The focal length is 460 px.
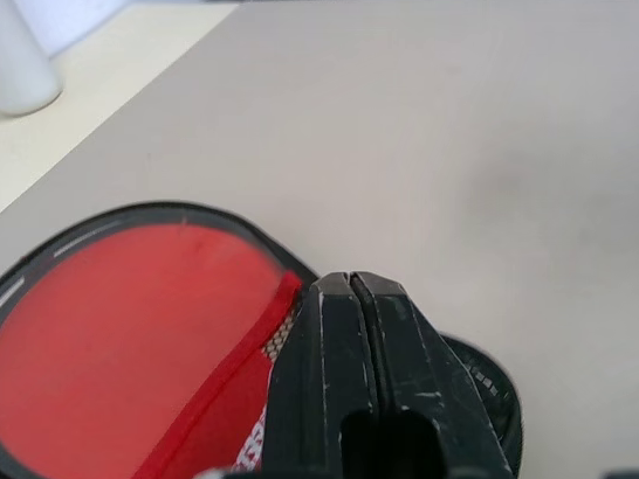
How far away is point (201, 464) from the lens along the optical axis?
0.570ft

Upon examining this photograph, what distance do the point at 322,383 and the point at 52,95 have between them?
1.989 feet

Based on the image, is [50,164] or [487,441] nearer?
[487,441]

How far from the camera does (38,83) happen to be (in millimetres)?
532

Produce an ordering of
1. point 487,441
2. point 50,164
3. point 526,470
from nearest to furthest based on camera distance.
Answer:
point 487,441
point 526,470
point 50,164

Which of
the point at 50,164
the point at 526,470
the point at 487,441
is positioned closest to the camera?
the point at 487,441

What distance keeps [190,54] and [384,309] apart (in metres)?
0.538

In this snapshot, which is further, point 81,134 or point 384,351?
point 81,134

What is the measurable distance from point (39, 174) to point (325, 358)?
1.476ft

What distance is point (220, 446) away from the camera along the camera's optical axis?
0.177 m

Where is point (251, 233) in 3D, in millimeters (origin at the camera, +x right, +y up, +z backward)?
(-41, 4, -275)

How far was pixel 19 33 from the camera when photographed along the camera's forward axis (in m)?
0.510

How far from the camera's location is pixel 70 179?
39.7 cm

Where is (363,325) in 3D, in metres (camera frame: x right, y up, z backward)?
(0.007, -0.013, -0.072)

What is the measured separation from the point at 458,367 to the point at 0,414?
0.784 feet

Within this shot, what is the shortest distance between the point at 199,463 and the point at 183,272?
0.116m

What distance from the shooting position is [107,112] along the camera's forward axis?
48.1cm

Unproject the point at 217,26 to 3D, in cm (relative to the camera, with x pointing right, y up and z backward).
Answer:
(-13.0, 27.1, -58.4)

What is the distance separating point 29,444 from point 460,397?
0.219 m

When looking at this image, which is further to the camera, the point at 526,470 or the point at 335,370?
the point at 526,470

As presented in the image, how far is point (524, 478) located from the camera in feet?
0.588

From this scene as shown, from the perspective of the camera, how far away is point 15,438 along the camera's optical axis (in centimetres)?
20.6

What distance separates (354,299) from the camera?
0.078 m
